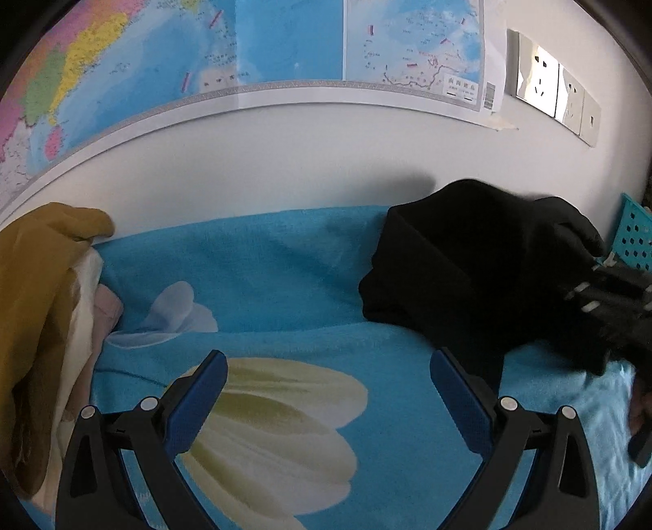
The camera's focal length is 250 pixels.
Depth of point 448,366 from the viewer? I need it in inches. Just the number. 3.6
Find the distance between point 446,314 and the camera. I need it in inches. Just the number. 6.1
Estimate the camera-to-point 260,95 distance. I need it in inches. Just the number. 5.5
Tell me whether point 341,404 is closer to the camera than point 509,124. Yes
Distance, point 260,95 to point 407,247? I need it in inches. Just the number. 6.1
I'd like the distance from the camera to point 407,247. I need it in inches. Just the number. 6.8
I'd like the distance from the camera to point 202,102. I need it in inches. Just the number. 5.2
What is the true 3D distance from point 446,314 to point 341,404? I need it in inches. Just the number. 3.5
